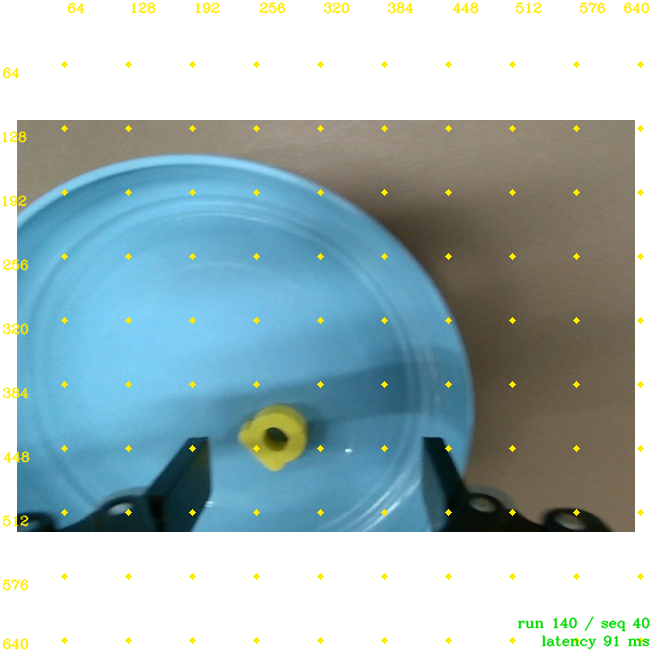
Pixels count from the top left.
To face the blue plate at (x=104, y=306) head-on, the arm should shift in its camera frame up.
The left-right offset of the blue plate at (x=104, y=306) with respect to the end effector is 8.6 centimetres to the left.
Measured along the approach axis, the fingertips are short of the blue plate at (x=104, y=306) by 1.5 centimetres.
